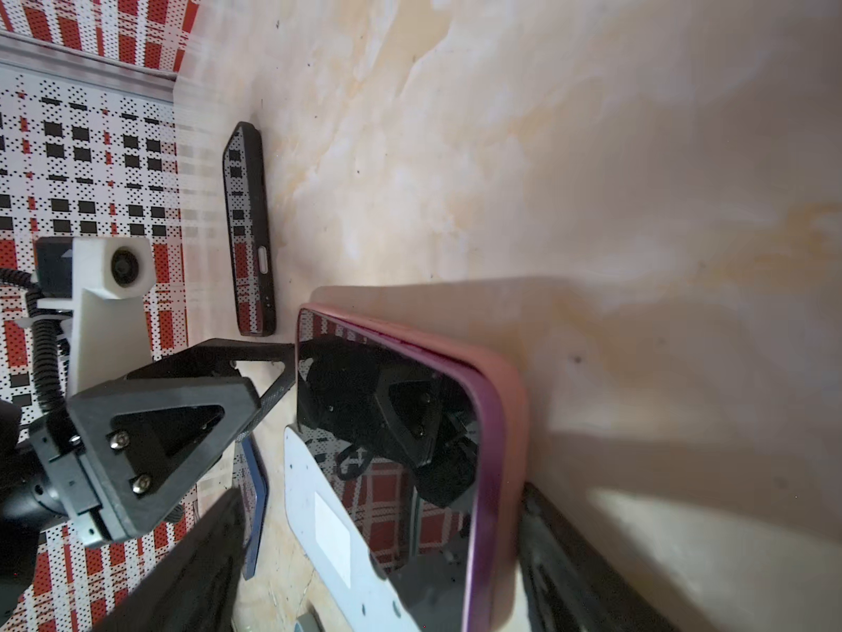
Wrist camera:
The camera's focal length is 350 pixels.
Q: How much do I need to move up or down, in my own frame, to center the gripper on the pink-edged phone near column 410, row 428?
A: Just 2 millimeters up.
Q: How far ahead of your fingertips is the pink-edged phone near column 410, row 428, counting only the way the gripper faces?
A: 25 millimeters in the pointing direction.
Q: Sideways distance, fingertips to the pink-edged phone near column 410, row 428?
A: My estimate is 14 millimeters right.
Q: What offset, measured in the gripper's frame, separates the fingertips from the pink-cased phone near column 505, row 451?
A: 32 millimeters right, 21 millimeters up and 1 millimeter back to get there.
